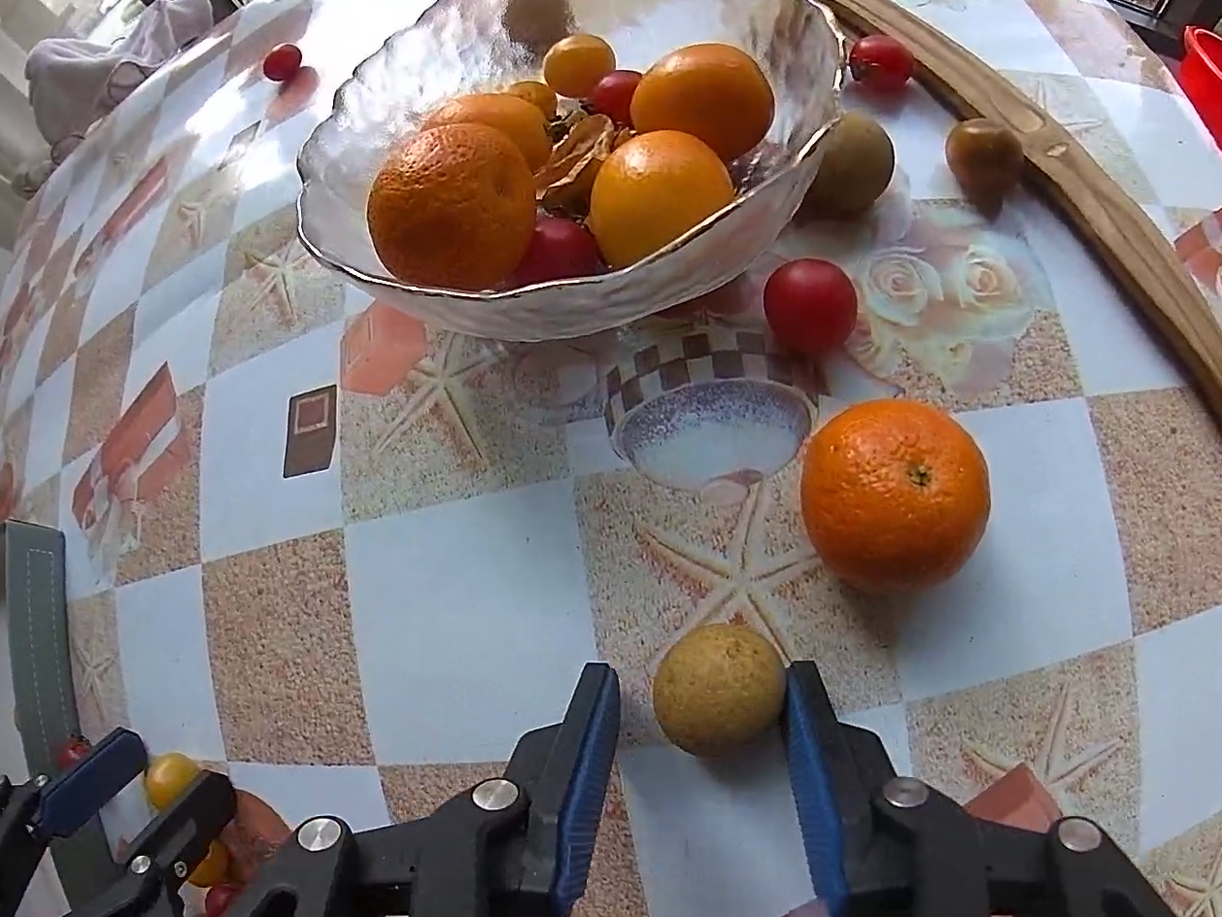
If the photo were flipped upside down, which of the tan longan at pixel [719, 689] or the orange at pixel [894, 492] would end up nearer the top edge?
The tan longan

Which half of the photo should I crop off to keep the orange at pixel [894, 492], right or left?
Left

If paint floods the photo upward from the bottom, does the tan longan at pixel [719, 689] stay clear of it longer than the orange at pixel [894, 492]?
No

